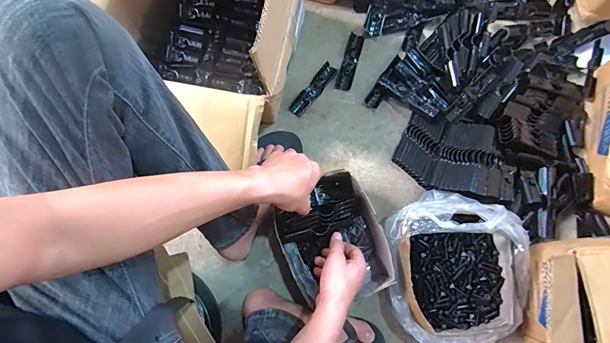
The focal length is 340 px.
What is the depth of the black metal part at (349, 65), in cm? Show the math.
Edge pixels: (358, 35), (341, 90)
Physical span: about 12.1 cm
Span in pixels = sqrt((358 - 341)^2 + (90 - 35)^2) = 58 px
Distance from the camera = focal length * physical span / span in pixels = 340 * 12.1 / 58 = 70.9 cm
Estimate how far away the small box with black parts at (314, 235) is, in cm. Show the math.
Edge pixels: (323, 175), (373, 294)
Physical span: about 22.6 cm
Span in pixels = sqrt((373 - 323)^2 + (294 - 175)^2) = 129 px
Distance from the camera = focal length * physical span / span in pixels = 340 * 22.6 / 129 = 59.6 cm
